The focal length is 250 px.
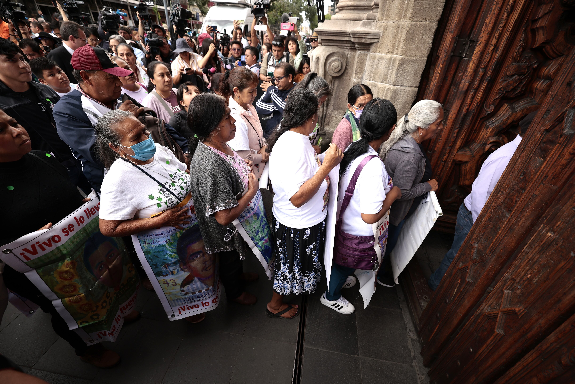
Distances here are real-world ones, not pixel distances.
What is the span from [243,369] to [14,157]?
2055 mm

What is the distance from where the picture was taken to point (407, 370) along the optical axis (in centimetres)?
190

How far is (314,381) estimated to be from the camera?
183cm

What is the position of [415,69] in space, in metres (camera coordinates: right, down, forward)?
(1.48, -1.41, 2.90)

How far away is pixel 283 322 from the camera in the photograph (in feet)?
7.34

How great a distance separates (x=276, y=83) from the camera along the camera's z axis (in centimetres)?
370

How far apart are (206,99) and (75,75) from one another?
1448 millimetres

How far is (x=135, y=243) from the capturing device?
1.71 metres

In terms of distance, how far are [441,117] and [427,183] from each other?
52 centimetres

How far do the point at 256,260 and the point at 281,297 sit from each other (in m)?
0.79

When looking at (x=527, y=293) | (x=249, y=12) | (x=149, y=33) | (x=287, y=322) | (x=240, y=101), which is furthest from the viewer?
(x=249, y=12)

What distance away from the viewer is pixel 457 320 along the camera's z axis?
1.49 metres

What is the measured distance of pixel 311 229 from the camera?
6.15 ft

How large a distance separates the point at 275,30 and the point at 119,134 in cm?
3450

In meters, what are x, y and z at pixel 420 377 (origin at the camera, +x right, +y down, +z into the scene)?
(0.99, 1.38, 1.85)

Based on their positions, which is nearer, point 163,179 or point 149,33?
point 163,179

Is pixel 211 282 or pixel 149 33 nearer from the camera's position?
pixel 211 282

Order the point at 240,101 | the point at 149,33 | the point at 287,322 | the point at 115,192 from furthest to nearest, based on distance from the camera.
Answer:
the point at 149,33
the point at 240,101
the point at 287,322
the point at 115,192

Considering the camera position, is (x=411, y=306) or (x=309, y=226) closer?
(x=309, y=226)

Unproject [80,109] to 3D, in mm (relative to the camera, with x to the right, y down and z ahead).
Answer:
(-1708, -681, 2077)

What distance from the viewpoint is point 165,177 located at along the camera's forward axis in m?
1.77

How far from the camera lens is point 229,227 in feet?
6.12

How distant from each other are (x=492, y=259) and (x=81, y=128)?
2.94 metres
